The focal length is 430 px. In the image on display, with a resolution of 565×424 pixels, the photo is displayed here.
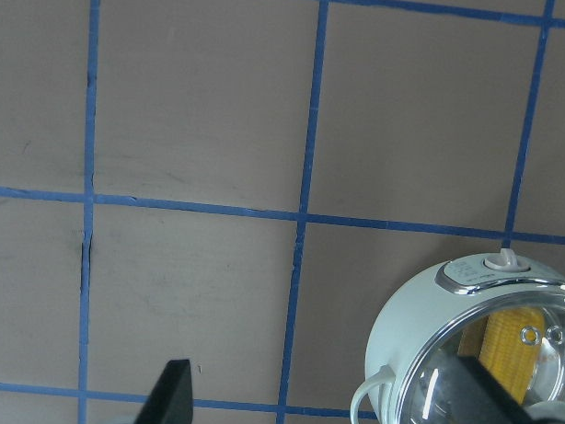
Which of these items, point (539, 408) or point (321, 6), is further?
point (321, 6)

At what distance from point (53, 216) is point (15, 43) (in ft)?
0.617

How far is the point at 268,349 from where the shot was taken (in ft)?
1.666

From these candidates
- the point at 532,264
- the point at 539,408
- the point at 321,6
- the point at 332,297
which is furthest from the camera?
the point at 332,297

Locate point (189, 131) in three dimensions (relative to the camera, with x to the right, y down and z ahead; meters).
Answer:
(-0.102, -0.089, 0.469)

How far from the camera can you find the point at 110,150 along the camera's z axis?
1.543ft

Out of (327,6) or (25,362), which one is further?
(25,362)

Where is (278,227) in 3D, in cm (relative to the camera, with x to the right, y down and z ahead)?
(-0.5, 1.8, 48.6)

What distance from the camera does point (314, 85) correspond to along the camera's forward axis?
0.464 meters

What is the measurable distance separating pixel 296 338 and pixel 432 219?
0.696 ft

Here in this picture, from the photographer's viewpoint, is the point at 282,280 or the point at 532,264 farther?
the point at 282,280

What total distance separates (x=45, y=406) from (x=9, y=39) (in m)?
0.423

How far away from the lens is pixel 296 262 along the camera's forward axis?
0.492 meters

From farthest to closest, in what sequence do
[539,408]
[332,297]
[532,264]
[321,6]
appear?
[332,297]
[321,6]
[532,264]
[539,408]

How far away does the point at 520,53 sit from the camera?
461 mm

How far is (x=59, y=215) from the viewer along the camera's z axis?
18.91 inches

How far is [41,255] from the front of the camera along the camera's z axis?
1.597 feet

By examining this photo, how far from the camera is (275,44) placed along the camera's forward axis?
17.97 inches

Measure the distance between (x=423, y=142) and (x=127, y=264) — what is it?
36.3 cm

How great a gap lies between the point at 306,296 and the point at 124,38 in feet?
1.142

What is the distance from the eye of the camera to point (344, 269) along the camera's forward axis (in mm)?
494

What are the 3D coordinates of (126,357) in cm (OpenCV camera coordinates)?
(-18.5, 17.3, 50.7)

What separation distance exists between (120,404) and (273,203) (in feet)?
1.009
